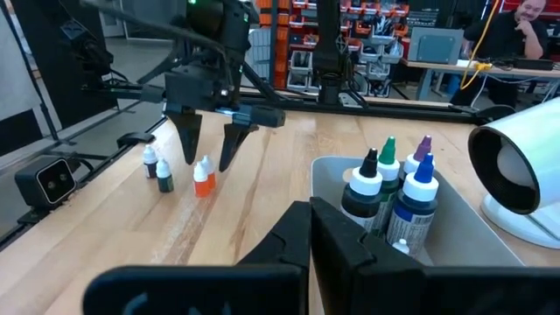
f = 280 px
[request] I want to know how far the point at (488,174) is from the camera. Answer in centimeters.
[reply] That's 35.7 centimeters.
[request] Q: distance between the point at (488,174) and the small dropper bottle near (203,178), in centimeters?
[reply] My estimate is 36.0 centimeters.
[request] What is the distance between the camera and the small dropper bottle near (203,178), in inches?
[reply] 14.4 inches or so.
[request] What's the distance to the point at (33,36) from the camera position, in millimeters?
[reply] The point at (33,36) sits about 2007 millimeters away.
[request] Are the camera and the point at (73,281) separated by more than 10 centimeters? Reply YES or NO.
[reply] YES
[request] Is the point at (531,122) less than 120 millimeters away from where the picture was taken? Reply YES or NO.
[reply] NO
